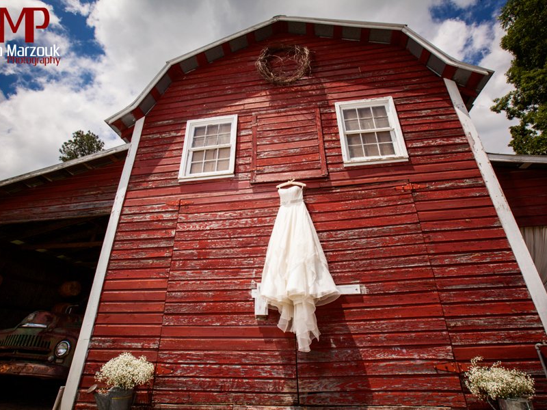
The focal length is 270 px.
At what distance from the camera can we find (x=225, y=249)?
480 cm

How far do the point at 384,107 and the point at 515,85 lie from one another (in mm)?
15727

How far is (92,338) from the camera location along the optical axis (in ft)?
14.7

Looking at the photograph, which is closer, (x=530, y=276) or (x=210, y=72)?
(x=530, y=276)

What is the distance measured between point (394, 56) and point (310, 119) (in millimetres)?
2401

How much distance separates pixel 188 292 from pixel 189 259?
56cm

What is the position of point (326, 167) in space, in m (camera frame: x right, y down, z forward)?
(0.99, -0.71, 5.07)

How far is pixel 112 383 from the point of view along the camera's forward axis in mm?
3638

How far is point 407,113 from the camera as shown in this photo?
210 inches

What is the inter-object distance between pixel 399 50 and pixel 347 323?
225 inches

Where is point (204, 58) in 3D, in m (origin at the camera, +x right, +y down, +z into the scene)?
(-1.69, -3.59, 6.66)

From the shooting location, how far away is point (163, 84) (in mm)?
6535

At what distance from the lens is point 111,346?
4.39 meters

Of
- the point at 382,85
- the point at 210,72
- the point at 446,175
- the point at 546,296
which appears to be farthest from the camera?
the point at 210,72

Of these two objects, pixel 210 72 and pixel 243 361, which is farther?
pixel 210 72

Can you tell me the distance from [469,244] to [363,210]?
1.65 meters

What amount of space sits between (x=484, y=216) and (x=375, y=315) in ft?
7.77

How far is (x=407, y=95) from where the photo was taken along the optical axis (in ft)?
17.9

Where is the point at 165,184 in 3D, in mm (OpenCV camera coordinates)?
(-2190, -428, 5553)

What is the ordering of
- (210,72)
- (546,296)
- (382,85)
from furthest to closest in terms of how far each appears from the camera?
(210,72) → (382,85) → (546,296)

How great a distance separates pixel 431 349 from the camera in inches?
147

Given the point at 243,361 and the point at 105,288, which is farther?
the point at 105,288

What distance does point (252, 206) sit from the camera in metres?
5.02
